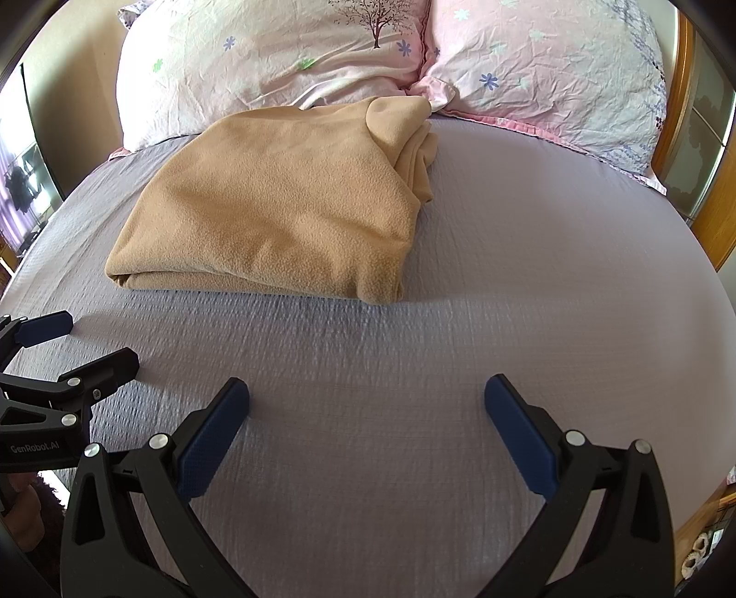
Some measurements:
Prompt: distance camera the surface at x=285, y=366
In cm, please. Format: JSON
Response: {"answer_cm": 12.3}

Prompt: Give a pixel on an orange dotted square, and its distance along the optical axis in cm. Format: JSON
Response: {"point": null, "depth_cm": null}

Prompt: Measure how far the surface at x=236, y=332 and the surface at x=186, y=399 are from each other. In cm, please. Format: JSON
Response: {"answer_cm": 4.4}

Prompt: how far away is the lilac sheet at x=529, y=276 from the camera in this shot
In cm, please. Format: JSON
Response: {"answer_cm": 15.2}

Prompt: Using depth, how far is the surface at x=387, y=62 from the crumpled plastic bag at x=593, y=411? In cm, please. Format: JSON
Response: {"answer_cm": null}

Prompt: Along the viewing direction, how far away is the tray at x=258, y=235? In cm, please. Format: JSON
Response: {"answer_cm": null}

